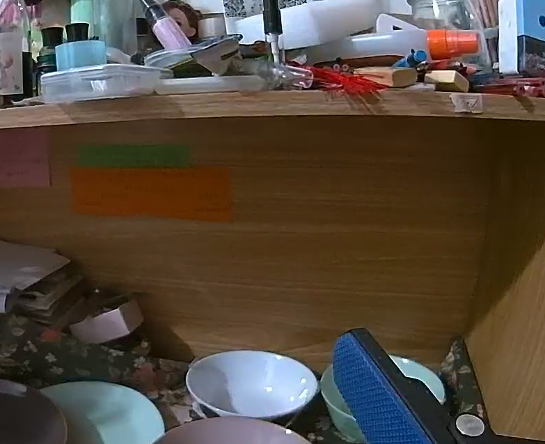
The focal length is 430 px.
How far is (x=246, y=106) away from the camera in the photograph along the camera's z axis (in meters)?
0.255

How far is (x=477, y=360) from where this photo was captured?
462 millimetres

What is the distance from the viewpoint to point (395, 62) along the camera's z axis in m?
0.292

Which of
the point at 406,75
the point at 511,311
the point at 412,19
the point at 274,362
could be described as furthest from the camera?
the point at 274,362

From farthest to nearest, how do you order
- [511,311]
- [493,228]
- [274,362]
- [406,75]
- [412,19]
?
[274,362] > [493,228] > [511,311] > [412,19] > [406,75]

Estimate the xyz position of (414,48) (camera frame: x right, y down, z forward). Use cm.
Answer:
(10.9, -12.0, 28.3)

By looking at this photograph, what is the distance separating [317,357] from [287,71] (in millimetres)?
389

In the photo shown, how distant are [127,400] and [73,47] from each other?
376 mm

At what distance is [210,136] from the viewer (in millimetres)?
478

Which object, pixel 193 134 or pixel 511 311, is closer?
pixel 511 311

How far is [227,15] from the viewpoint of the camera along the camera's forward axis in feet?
1.205

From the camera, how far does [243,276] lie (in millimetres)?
520

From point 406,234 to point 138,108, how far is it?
0.353 metres

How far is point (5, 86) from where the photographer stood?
0.292 metres

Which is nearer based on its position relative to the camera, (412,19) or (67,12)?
(412,19)

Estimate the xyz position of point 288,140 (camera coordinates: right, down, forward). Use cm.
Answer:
(2.0, -8.9, 47.6)

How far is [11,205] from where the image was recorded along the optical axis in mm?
511

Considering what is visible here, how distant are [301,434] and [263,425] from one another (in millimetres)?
86

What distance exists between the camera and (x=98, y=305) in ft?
1.559

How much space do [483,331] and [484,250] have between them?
9.5 centimetres

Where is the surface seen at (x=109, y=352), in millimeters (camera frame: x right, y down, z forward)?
(-180, 151, 452)

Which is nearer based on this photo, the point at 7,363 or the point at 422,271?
the point at 7,363

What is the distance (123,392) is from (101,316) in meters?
0.094
